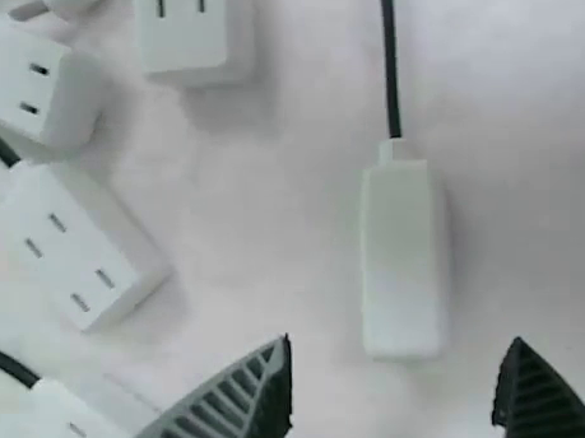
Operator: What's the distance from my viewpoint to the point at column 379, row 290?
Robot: roughly 0.16 metres
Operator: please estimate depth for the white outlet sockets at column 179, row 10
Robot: roughly 0.17 metres
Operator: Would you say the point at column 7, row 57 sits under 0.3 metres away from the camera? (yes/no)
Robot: yes
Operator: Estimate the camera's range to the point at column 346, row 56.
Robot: roughly 0.17 metres
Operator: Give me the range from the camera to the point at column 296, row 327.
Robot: roughly 0.18 metres
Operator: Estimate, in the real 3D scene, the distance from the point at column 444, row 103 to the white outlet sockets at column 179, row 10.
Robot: roughly 0.08 metres
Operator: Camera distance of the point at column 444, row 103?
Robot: roughly 0.16 metres
